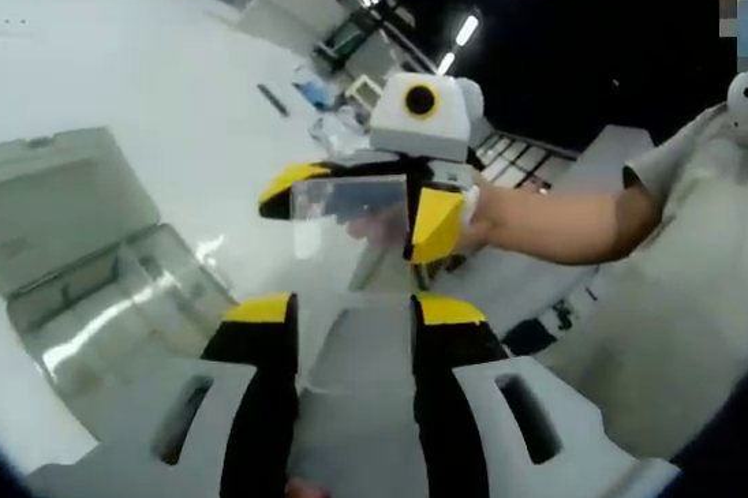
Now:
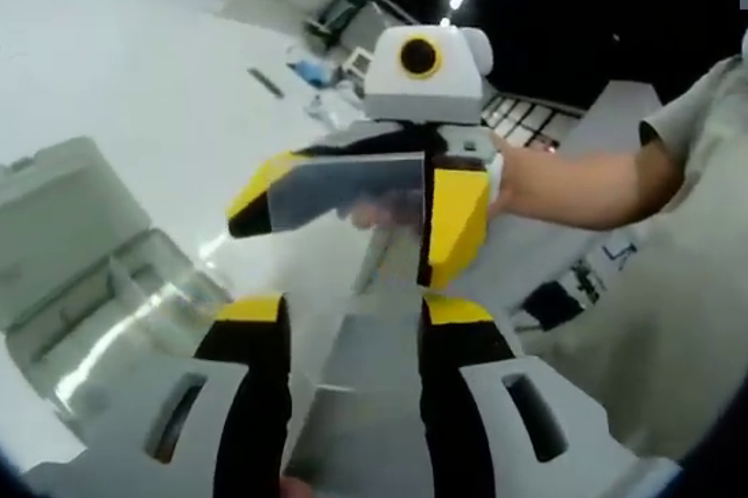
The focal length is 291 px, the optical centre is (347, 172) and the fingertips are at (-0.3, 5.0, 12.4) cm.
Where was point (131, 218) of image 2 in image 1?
[142, 211]
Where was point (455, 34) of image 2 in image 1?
[452, 85]
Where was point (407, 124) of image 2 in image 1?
[403, 156]
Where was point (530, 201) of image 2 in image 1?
[508, 233]
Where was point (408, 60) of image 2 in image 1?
[411, 103]
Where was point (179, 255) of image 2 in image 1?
[184, 250]
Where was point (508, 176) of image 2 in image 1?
[485, 208]
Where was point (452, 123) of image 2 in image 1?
[441, 159]
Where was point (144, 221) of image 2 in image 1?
[154, 215]
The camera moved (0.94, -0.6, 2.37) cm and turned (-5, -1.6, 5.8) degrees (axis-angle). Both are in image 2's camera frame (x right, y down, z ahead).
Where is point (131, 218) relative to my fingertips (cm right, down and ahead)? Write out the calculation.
Same point in image 1: (142, 211)
Lens distortion: too large to triangulate
Depth ~ 18.4 cm
Right of the camera ~ -17.4 cm
Down from the camera ~ 3.8 cm
Offset = (right, down, depth) - fingertips = (-17.4, 3.8, 18.4) - (-0.3, 5.0, 12.4) = (-17.1, -1.2, 6.0) cm
If I closed now, would that point be between the fingertips? no
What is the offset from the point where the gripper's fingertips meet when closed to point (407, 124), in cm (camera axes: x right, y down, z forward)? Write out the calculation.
Same point in image 1: (403, 156)
Lens distortion: small
Corrected for the turn = (403, 156) rotated by (5, 1.6, -5.8) degrees = (409, 124)
Disparity in x = 409 - 407 = 2 px, too small to triangulate
Depth ~ 18.7 cm
Right of the camera = (x - centre x) * depth / focal length = (407 - 347) * 18.7 / 291 = 3.9 cm
Down from the camera = (y - centre y) * depth / focal length = (124 - 172) * 18.7 / 291 = -3.1 cm
Offset = (right, down, depth) - fingertips = (3.9, -3.1, 18.7) - (-0.3, 5.0, 12.4) = (4.2, -8.1, 6.3) cm
If I closed now, would that point be between the fingertips? no
